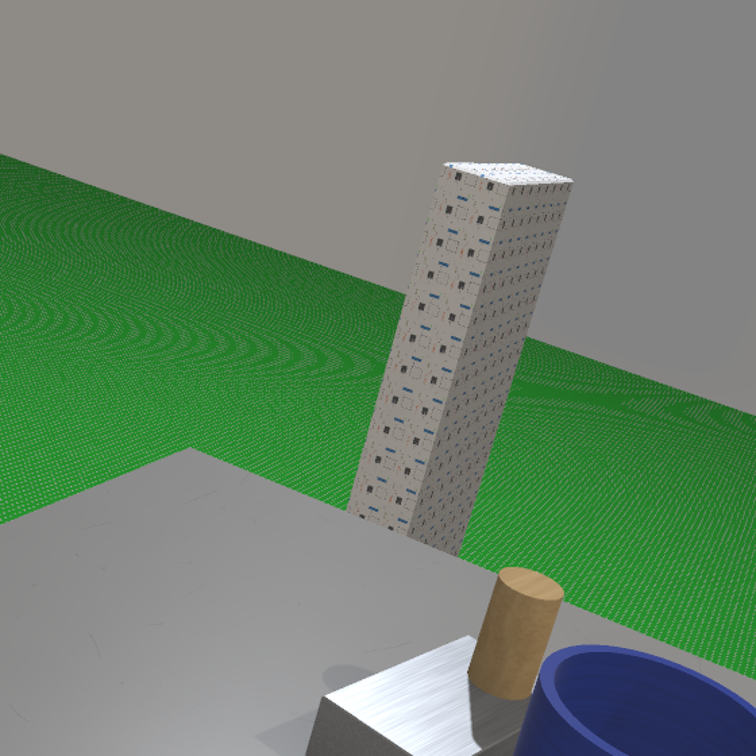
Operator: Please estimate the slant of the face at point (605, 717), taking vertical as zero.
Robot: about 1°
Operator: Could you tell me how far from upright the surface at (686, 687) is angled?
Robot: about 0°
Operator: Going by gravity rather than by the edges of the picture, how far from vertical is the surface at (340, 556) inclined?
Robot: about 90°
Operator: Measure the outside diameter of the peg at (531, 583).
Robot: about 0.022 meters
